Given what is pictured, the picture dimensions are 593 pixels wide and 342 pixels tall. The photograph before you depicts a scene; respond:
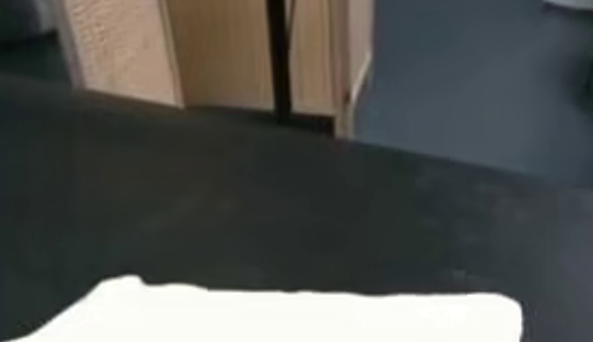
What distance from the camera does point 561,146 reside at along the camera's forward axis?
2.04m

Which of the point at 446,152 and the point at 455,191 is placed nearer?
the point at 455,191

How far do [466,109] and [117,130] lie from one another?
1997mm

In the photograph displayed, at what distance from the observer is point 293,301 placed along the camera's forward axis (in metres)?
0.27

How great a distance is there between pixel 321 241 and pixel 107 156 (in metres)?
0.14

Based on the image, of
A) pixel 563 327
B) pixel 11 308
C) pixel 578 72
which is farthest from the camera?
pixel 578 72

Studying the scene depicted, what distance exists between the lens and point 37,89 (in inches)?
18.14

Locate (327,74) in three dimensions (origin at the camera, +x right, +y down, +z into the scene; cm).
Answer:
(9.0, -25.0, 192.7)

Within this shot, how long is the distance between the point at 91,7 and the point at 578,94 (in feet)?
5.73

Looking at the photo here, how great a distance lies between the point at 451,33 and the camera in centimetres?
289.0

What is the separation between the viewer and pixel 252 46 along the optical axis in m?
1.88

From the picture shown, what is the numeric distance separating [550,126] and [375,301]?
2048mm

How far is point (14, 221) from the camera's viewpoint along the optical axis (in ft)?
1.10

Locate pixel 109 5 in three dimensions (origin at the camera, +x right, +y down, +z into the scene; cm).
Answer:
(-28.1, -25.1, 119.9)

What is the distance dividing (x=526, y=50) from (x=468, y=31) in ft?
0.97

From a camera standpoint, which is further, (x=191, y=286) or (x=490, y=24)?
(x=490, y=24)

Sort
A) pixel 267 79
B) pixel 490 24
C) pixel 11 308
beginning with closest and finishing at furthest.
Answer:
1. pixel 11 308
2. pixel 267 79
3. pixel 490 24

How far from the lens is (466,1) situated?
127.85 inches

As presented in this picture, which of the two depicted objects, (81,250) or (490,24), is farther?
(490,24)

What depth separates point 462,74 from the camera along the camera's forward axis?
2536mm

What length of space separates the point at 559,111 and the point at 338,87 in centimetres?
79.1

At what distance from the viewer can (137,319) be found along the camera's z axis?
10.40 inches

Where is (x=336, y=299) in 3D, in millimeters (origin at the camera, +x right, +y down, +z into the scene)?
(15, 48, 264)
